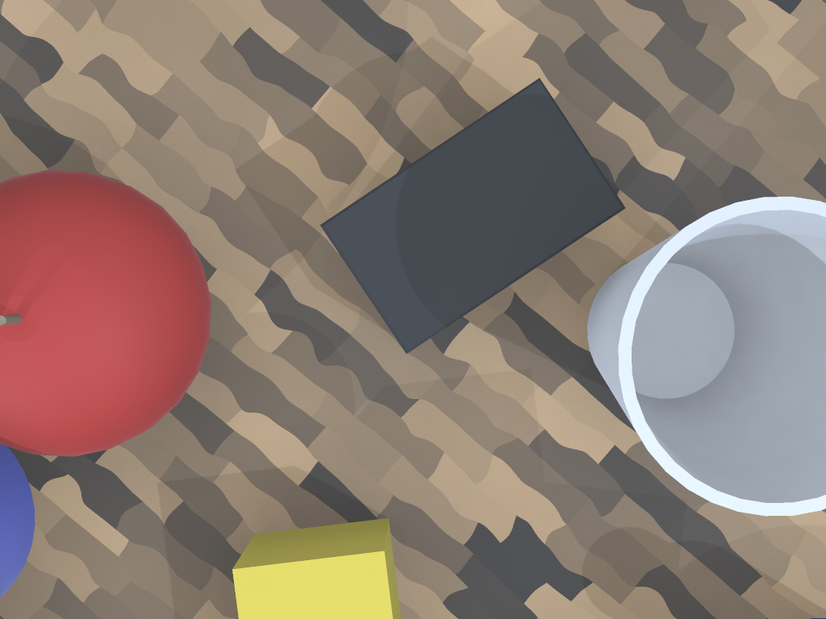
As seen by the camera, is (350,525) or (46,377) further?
(350,525)

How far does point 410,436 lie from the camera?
353 mm

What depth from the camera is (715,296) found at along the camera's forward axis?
0.347 m

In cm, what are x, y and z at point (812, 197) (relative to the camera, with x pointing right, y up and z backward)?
(13.2, 3.7, -34.9)

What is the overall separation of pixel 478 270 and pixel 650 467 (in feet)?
0.325

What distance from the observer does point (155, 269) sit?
11.39 inches

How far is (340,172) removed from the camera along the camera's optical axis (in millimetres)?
350

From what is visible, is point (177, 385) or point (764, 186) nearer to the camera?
point (177, 385)

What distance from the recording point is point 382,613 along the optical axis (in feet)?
1.025

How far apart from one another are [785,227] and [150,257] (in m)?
0.166

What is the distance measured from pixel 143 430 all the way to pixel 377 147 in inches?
4.70

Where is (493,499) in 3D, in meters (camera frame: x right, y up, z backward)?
(0.027, -0.064, -0.354)

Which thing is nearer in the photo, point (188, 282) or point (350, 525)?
point (188, 282)

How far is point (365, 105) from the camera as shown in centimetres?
34.9

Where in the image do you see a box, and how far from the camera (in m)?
[473, 216], 0.307 m

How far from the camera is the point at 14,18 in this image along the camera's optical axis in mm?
349

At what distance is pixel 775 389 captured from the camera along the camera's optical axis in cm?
30.6

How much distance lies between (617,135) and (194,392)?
165 mm
